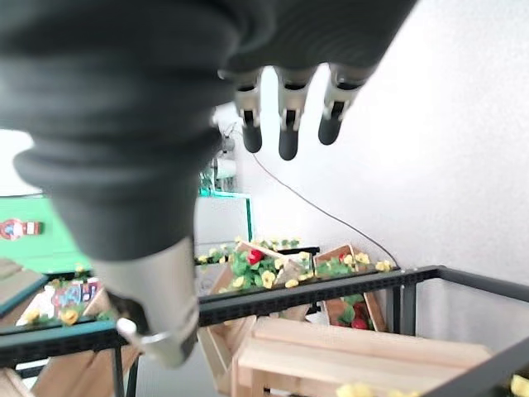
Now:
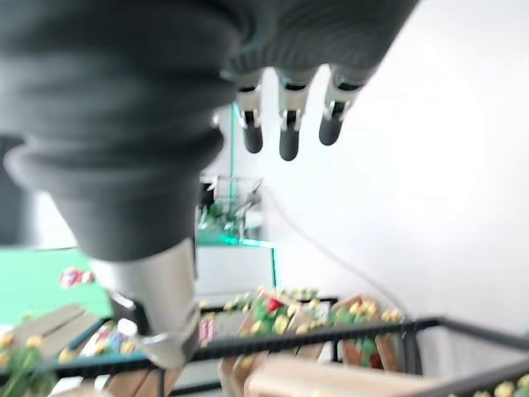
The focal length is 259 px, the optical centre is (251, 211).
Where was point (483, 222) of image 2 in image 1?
[507, 162]
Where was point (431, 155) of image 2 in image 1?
[451, 83]
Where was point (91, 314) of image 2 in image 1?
[30, 271]
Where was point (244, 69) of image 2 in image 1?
on the gripper
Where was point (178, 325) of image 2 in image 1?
on the gripper
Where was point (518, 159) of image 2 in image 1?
out of view
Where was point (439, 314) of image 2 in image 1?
[435, 266]
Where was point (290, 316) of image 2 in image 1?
[278, 269]
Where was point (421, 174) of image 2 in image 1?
[435, 108]
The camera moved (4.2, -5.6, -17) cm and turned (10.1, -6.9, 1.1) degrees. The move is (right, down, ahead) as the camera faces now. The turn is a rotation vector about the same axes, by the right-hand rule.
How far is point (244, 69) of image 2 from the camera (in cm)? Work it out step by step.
Match in image 1: it moves with the camera, so can't triangulate
Depth ≈ 9.7 cm
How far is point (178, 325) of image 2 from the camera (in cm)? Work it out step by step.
Match in image 1: it moves with the camera, so can't triangulate
Depth ≈ 9.9 cm
